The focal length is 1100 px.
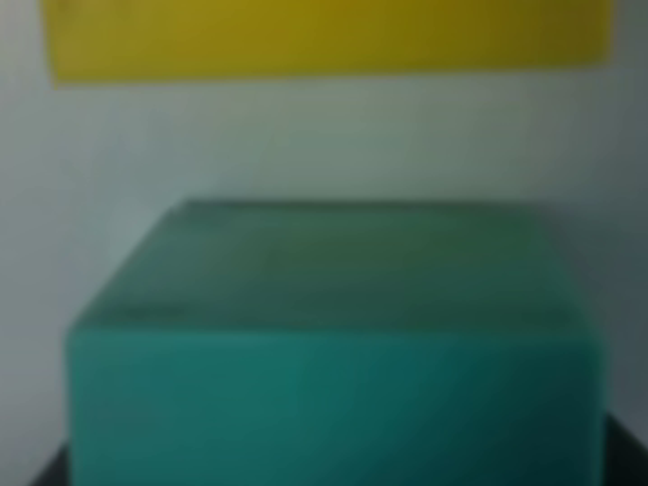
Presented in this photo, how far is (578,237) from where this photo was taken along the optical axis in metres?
0.120

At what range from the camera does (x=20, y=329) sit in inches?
4.84

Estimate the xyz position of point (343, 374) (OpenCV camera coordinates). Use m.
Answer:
(0.002, 0.011, 0.092)

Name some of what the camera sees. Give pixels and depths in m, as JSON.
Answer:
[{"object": "teal cube", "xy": [334, 405], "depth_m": 0.093}]

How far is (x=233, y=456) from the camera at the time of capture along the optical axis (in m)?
0.095

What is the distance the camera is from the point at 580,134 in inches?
4.51

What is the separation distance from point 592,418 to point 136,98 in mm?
55

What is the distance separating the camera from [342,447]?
0.309ft

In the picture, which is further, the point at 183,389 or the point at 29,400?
the point at 29,400

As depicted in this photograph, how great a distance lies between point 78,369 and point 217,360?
0.012 m

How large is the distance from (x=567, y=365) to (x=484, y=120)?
3.2 cm

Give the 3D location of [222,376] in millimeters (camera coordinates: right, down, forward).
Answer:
(-8, 11, 93)

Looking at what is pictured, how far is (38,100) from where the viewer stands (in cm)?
11.3

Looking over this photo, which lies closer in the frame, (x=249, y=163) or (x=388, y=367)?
(x=388, y=367)

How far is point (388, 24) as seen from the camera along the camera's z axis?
3.95 inches

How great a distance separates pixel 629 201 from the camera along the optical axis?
11.8 cm

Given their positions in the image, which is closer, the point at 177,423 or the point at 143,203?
the point at 177,423
